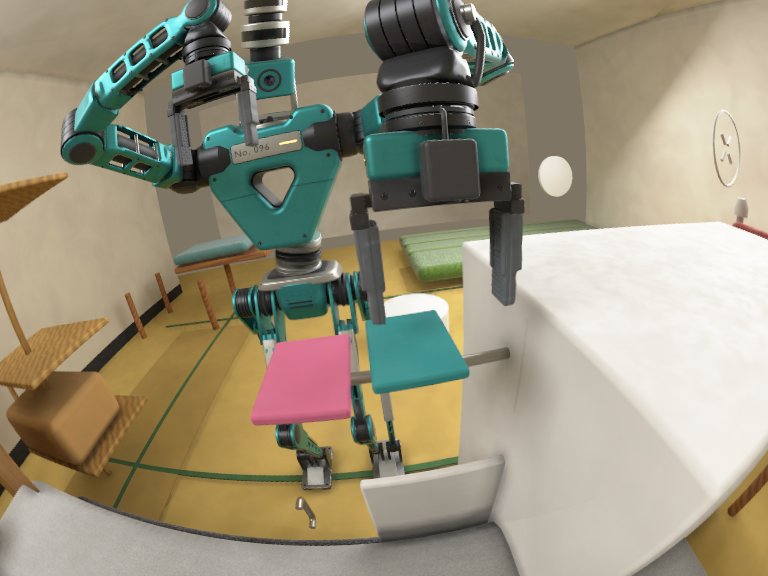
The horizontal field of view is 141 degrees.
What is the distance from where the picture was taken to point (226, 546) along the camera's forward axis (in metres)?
0.42

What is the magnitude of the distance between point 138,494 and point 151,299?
97.30 inches

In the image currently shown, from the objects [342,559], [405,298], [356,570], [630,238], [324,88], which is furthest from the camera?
[324,88]

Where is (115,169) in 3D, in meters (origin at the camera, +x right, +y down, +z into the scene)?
(-0.509, -0.225, 0.407)

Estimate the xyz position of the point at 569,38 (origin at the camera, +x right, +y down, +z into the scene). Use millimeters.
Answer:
(2145, -2885, 2335)

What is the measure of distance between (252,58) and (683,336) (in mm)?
804

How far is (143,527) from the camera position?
411 mm

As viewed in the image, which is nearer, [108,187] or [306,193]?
[306,193]

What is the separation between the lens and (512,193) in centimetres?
20.4

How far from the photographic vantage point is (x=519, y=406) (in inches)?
14.18

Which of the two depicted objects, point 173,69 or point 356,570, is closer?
point 356,570

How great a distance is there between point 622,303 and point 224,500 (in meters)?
1.37

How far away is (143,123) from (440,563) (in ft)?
14.06

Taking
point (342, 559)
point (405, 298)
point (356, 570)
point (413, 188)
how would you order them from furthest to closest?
point (405, 298) → point (342, 559) → point (356, 570) → point (413, 188)

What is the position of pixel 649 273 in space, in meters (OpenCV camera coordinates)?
(0.368, -0.020, 0.323)

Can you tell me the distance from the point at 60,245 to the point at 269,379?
2.78 metres

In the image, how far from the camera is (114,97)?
0.895 ft

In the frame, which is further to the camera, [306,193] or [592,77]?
[592,77]

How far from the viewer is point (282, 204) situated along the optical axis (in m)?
0.63

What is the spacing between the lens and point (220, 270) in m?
4.05

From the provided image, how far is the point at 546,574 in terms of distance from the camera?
0.24 m

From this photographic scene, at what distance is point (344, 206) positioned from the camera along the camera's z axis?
4.79m

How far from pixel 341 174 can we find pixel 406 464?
434.6 centimetres
